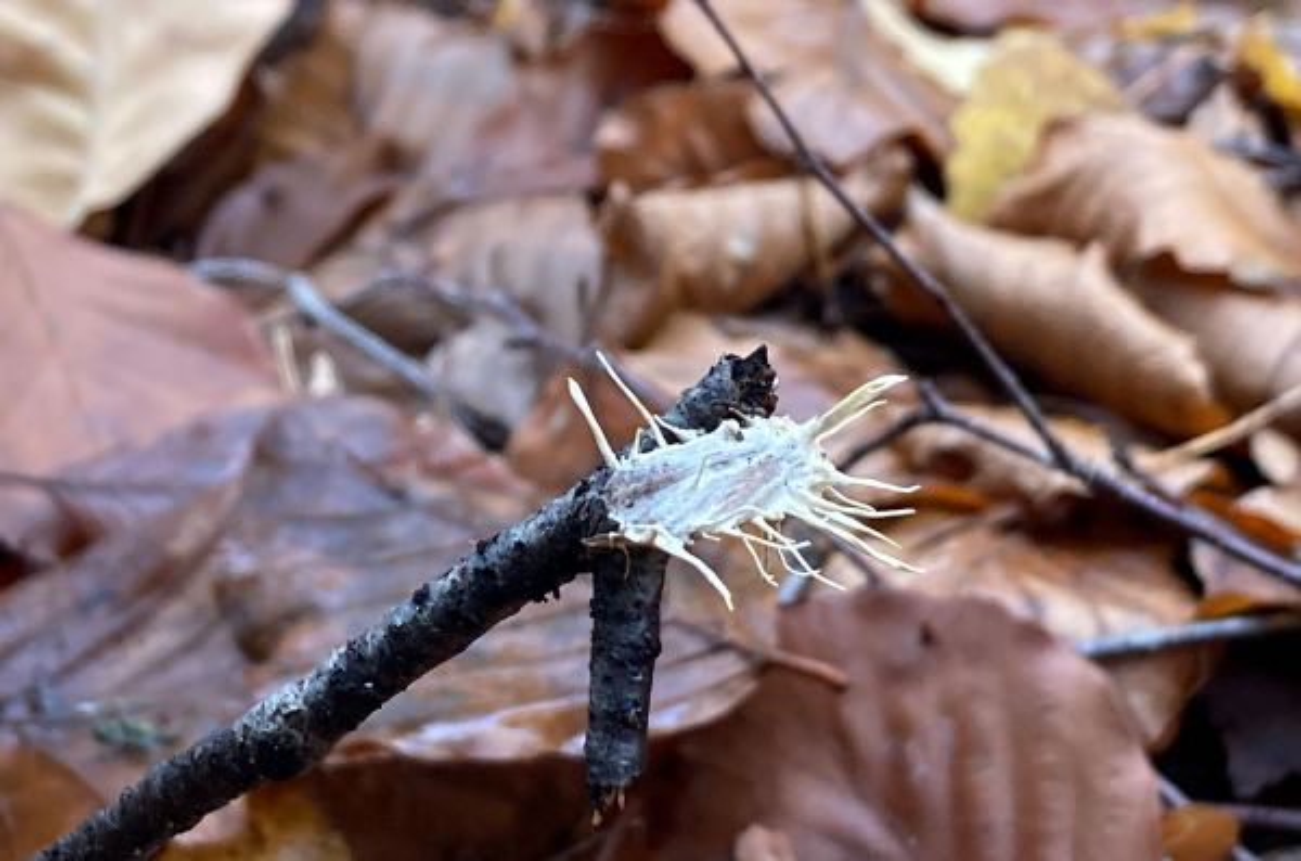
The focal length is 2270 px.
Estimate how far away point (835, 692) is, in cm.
29.8
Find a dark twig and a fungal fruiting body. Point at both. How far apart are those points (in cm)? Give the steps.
Dark twig: pixel (382, 656), depth ≈ 21.2 cm
Fungal fruiting body: pixel (742, 486), depth ≈ 20.7 cm
Gap in the image plane ≈ 3.7 cm
Depth gap = 21.2 − 20.7 = 0.5 cm
Straight-line distance = √(gap in the image plane² + depth gap²) = √(3.7² + 0.5²) = 3.7 cm
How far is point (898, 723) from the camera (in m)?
0.29
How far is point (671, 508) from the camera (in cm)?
20.2
